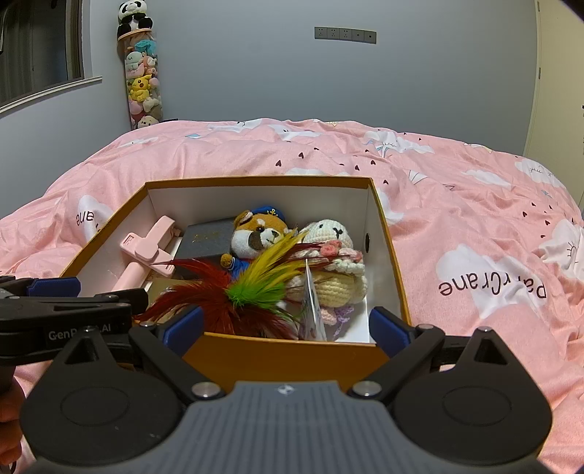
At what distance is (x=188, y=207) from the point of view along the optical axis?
34.5cm

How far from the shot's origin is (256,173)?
0.429m

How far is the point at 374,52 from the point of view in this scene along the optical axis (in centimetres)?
146.4

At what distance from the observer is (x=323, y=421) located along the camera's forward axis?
4.6cm

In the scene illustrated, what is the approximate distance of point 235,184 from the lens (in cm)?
32.0

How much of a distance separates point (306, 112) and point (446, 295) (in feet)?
6.097

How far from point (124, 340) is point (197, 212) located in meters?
0.286

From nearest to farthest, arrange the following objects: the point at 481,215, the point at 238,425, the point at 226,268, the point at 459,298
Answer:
1. the point at 238,425
2. the point at 459,298
3. the point at 226,268
4. the point at 481,215

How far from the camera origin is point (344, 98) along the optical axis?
1.698 metres

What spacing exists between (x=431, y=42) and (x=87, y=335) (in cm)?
221.3

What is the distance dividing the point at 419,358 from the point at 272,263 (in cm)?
16.2

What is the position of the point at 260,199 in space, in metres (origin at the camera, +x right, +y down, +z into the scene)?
(-0.032, -0.056, 0.327)

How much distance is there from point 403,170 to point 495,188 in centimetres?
25.2

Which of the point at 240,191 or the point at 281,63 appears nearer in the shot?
the point at 240,191

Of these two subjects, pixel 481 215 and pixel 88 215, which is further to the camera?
pixel 481 215

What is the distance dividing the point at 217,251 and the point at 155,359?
23.2cm

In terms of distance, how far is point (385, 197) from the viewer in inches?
15.38

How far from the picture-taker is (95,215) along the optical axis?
32.0 centimetres

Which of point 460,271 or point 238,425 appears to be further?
point 460,271

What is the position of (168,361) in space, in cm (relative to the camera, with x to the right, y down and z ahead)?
(-3.3, 3.2, 6.5)

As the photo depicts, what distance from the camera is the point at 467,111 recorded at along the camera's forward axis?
1561 mm

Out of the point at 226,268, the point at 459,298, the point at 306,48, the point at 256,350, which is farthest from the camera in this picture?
the point at 306,48

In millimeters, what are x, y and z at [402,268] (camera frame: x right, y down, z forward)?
(130, 27, 290)
